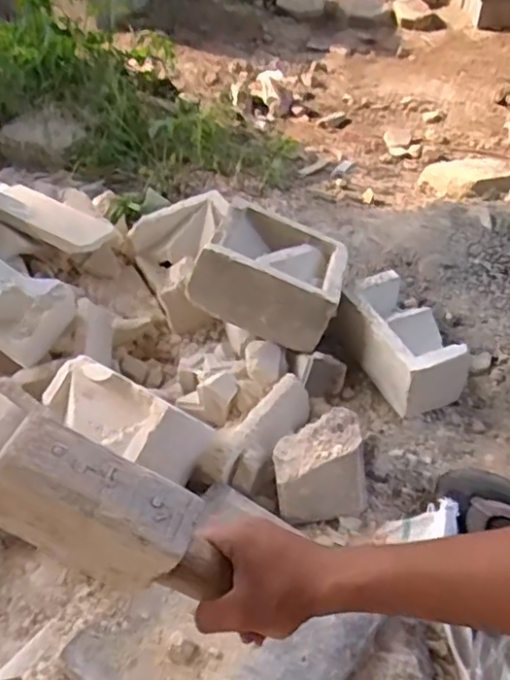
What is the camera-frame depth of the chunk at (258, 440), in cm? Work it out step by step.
Edges: (293, 374), (216, 483)
Real span parallel to the image plane ≈ 17.1 cm
Span in pixels = √((293 - 216)² + (483 - 374)²) = 133 px
Focal length ≈ 650 px
Distance = focal length × real span / span in pixels = 650 × 17.1 / 133 = 83.6 cm
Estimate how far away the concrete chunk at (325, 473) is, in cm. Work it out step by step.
Edges: (333, 407), (333, 519)
Real span parallel to the image plane ≈ 13.7 cm
Span in pixels = 519 - 407 = 112 px
Distance = focal length × real span / span in pixels = 650 × 13.7 / 112 = 79.5 cm
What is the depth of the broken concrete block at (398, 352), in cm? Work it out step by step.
Edges: (347, 285), (452, 402)
Real span parallel to the image plane ≈ 23.1 cm
Span in pixels = √((452 - 347)² + (402 - 285)²) = 157 px
Distance = focal length × real span / span in pixels = 650 × 23.1 / 157 = 95.6 cm
